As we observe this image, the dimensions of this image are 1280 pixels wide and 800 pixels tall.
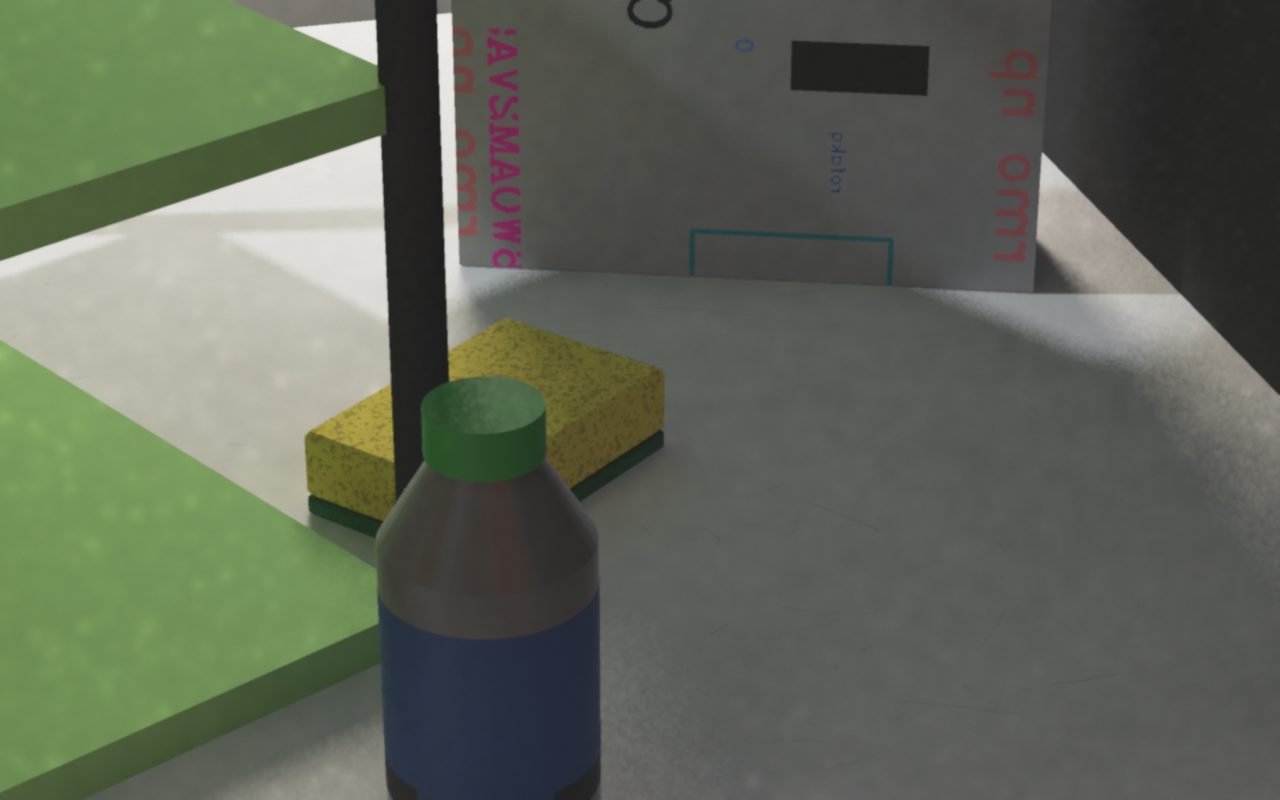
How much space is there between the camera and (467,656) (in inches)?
29.57

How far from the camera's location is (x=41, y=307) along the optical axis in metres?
1.078

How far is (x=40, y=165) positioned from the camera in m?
0.756

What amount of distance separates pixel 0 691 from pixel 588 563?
0.182 meters

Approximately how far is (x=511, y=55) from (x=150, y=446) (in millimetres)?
201

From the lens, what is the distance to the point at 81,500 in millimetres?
930

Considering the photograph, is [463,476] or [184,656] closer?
[463,476]

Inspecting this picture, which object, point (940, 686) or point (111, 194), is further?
point (940, 686)

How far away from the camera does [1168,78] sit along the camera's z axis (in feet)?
3.524

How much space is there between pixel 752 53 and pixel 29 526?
30.1 centimetres

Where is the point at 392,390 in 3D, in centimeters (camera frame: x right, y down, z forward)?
(-6.7, -0.3, 84.4)

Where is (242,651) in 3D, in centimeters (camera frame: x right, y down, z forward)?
(-10.9, 6.9, 85.5)

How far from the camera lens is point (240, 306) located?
3.538ft

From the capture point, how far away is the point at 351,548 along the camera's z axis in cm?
93.1

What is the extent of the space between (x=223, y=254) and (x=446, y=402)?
38.3 centimetres

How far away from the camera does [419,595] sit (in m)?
0.749

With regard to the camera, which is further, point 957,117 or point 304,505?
point 957,117
